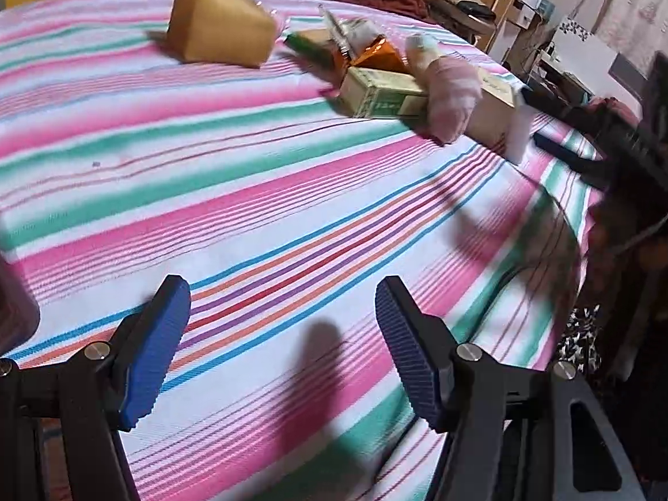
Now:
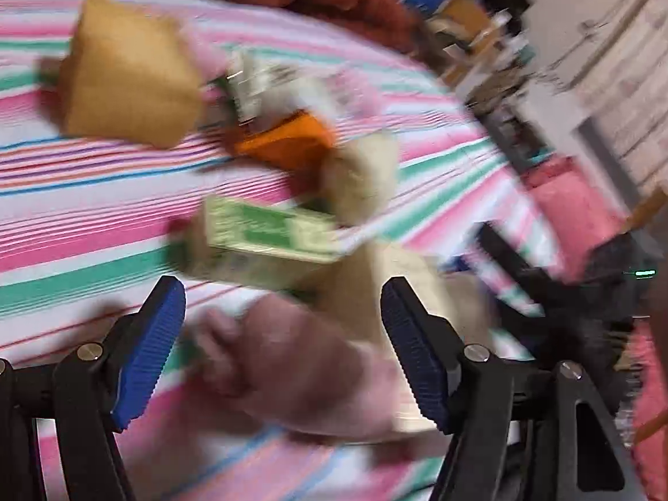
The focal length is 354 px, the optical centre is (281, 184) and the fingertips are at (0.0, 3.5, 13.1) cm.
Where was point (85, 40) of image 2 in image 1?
out of view
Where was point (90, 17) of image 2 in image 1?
out of view
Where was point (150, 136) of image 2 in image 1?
[248, 57]
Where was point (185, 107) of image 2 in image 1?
[269, 34]
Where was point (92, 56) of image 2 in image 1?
[201, 2]
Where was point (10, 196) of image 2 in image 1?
[157, 89]
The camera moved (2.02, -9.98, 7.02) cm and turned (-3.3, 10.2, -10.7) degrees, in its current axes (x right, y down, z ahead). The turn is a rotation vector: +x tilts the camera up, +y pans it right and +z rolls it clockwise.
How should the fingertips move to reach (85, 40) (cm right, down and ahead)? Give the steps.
In image 1: out of view, so can't triangulate
Depth ≈ 14.4 cm
Right of the camera ≈ -9.6 cm
Down from the camera ≈ -7.1 cm
From the fingertips = (right, down, depth) - fingertips = (-9.6, -7.1, 14.4) - (0.0, 3.5, 13.1) = (-9.6, -10.6, 1.3) cm
Would the fingertips close on that exact spot? no
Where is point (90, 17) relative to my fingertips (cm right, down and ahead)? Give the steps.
In image 1: out of view, so can't triangulate
Depth ≈ 15.2 cm
Right of the camera ≈ -10.1 cm
Down from the camera ≈ -8.8 cm
From the fingertips = (right, down, depth) - fingertips = (-10.1, -8.8, 15.2) - (0.0, 3.5, 13.1) = (-10.1, -12.3, 2.1) cm
Would the fingertips close on that exact spot? no
